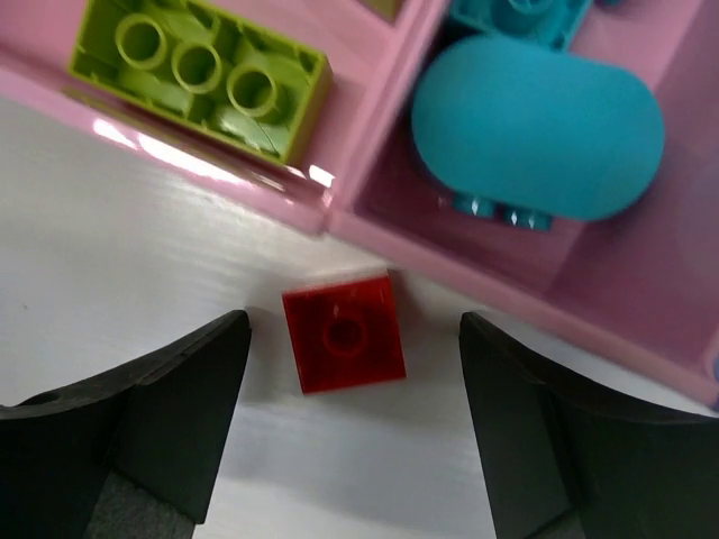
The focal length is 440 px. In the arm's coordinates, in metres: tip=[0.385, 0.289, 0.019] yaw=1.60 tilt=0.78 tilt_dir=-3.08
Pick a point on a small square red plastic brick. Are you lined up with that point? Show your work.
Small square red plastic brick: pixel (343, 336)
Going straight down, the gripper lands at: (352, 322)
Gap right in the image ≈ -0.002 m
Gap up in the image ≈ 0.000 m
Image right, in the arm's axes = (cos(yaw), sin(yaw)) = (cos(1.60), sin(1.60)) = (-0.029, 1.000)
Image up, in the arm's axes = (-sin(yaw), cos(yaw)) = (-1.000, -0.029)
Move = gap right · image right + gap up · image up = -0.002 · (-0.029, 1.000) + 0.000 · (-1.000, -0.029) = (0.000, -0.002) m
Target = tip + move = (0.385, 0.289) + (0.000, -0.002) = (0.385, 0.287) m
Distance to move = √(0.000² + (-0.002)²) = 0.002 m
Lined up (within 0.02 m)? 0.002 < 0.02, so yes
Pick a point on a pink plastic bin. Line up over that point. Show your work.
Pink plastic bin: pixel (584, 292)
Going straight down, the gripper lands at: (352, 322)
Gap right in the image ≈ 0.067 m
Gap up in the image ≈ 0.014 m
Image right, in the arm's axes = (cos(yaw), sin(yaw)) = (cos(1.60), sin(1.60)) = (-0.029, 1.000)
Image up, in the arm's axes = (-sin(yaw), cos(yaw)) = (-1.000, -0.029)
Move = gap right · image right + gap up · image up = 0.067 · (-0.029, 1.000) + 0.014 · (-1.000, -0.029) = (-0.016, 0.067) m
Target = tip + move = (0.385, 0.289) + (-0.016, 0.067) = (0.369, 0.356) m
Distance to move = √((-0.016)² + 0.067²) = 0.069 m
Lined up before the move (within 0.02 m)? 0.069 ≥ 0.02, so no
